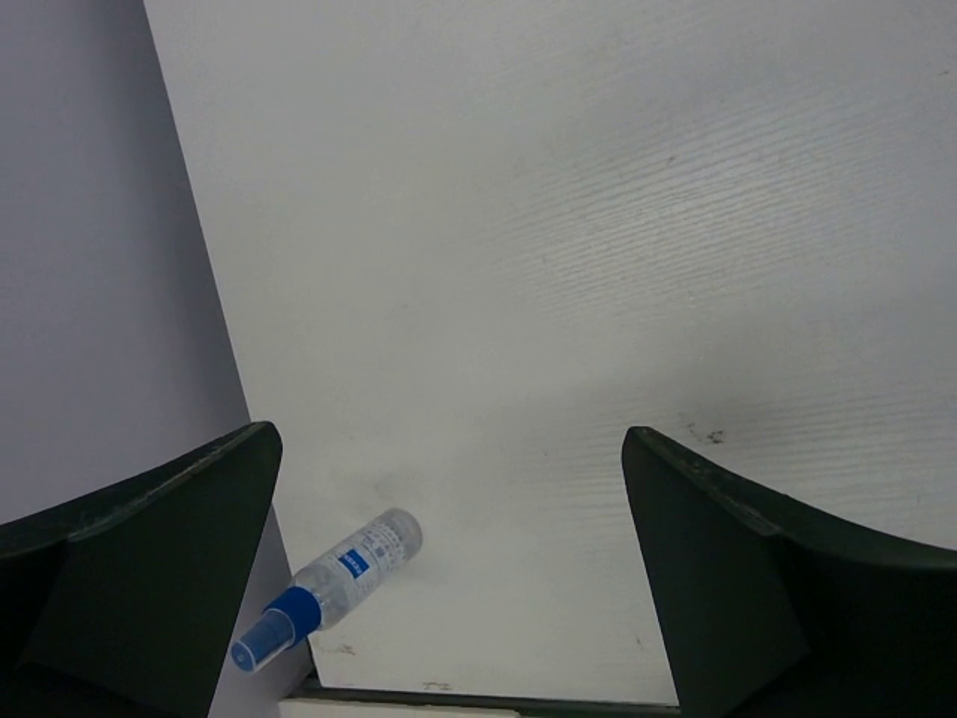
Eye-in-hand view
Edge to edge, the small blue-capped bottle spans 3.1cm.
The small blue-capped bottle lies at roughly 28.2cm from the camera.
